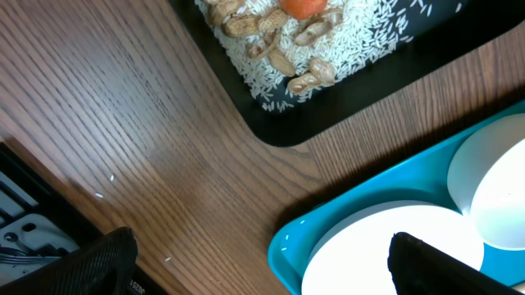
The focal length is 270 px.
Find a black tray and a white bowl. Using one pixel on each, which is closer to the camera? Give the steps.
Black tray: at (453, 33), depth ≈ 17.4 cm
White bowl: at (486, 179), depth ≈ 19.5 cm
Depths: 17.4 < 19.5
Closer: black tray
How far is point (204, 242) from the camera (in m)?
0.257
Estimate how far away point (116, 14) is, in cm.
16.5
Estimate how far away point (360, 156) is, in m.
0.231
